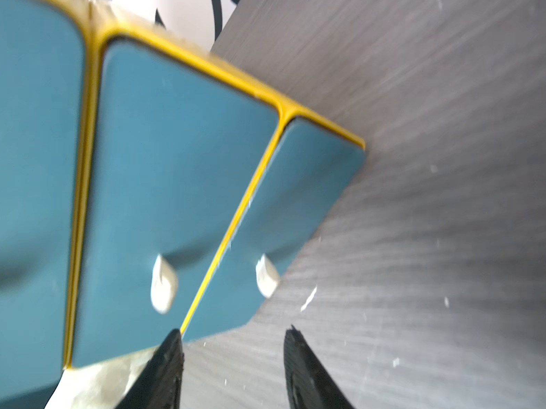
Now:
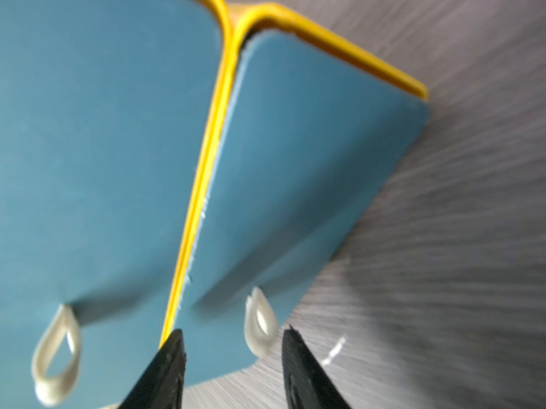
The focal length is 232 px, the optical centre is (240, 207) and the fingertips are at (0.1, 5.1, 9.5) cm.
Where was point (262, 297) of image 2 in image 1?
[268, 262]
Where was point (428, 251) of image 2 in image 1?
[364, 230]
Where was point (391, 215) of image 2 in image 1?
[345, 210]
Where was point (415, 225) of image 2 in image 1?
[358, 215]
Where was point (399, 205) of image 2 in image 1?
[349, 205]
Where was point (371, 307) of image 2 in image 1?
[333, 267]
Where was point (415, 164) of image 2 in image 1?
[358, 181]
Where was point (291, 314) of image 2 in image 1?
[278, 280]
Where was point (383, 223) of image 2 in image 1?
[341, 215]
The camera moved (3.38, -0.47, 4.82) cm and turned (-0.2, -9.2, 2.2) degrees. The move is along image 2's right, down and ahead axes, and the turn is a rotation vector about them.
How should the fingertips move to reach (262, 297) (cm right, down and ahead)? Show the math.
In image 1: (268, 262)
Lens distortion: small
With the camera's turn undone = (268, 262) rotated by (0.2, 9.2, -2.2) degrees = (309, 261)
Disparity in x = 309 - 262 = 47 px
Pixels from centre = 309 - 240 = 69 px
Depth = (focal length * move right - pixels from centre * move ahead) / disparity = (232 * 3.38 - 69 * 4.82) / 47 = (784.16 - 332.58) / 47 = 451.58 / 47 = 9.6 cm
Right of the camera ~ 0.9 cm
Down from the camera ~ 3.5 cm
Offset = (right, down, depth) - fingertips = (0.9, 3.5, 9.6) - (0.1, 5.1, 9.5) = (0.8, -1.6, 0.1) cm
Between the fingers? maybe
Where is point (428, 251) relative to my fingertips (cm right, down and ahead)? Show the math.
In image 1: (364, 230)
Lens distortion: small
With the camera's turn undone = (364, 230) rotated by (0.2, 9.2, -2.2) degrees = (418, 226)
Disparity in y = 226 - 251 = -25 px
Pixels from centre = 226 - 207 = 19 px
Depth = (focal length * move down - pixels from centre * move ahead) / disparity = (232 * (-0.47) - 19 * 4.82) / (-25) = (-109.04 - 91.58) / (-25) = -200.62 / (-25) = 8.0 cm
Right of the camera = (x - centre x) * depth / focal length = (428 - 240) * 8.0 / 232 = 6.5 cm
Down from the camera = (y - centre y) * depth / focal length = (251 - 207) * 8.0 / 232 = 1.5 cm
Offset = (right, down, depth) - fingertips = (6.5, 1.5, 8.0) - (0.1, 5.1, 9.5) = (6.4, -3.6, -1.5) cm
Between the fingers? no
